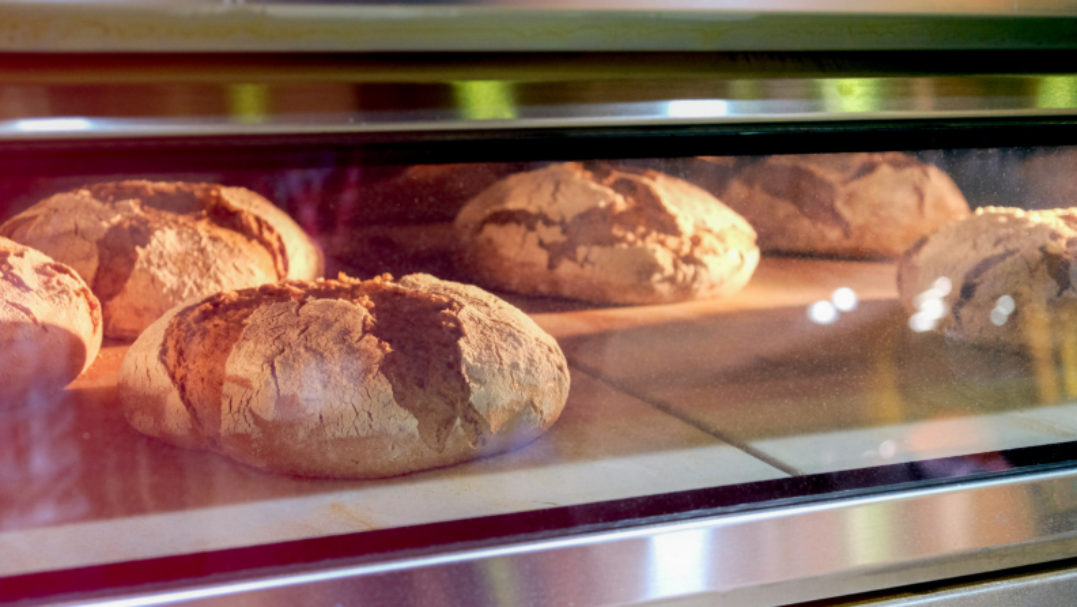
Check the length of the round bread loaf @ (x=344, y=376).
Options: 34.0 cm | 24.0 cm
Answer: 24.0 cm
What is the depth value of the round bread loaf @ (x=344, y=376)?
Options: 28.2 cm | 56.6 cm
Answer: 56.6 cm
